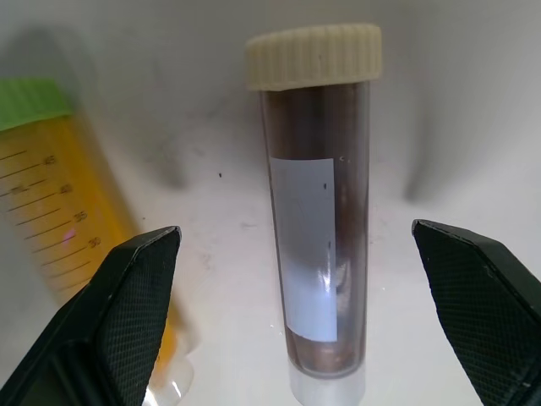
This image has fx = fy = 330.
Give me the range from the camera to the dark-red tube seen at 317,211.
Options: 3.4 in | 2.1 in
3.4 in

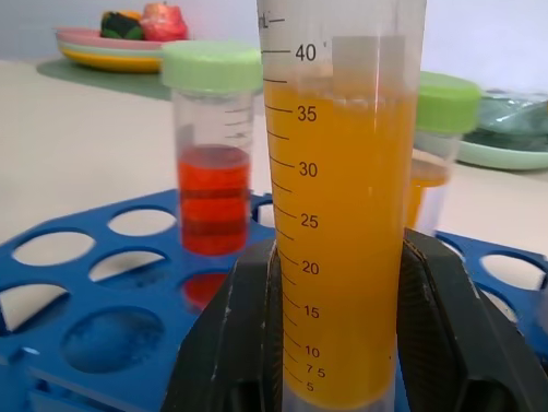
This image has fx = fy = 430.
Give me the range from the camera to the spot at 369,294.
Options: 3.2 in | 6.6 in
3.2 in

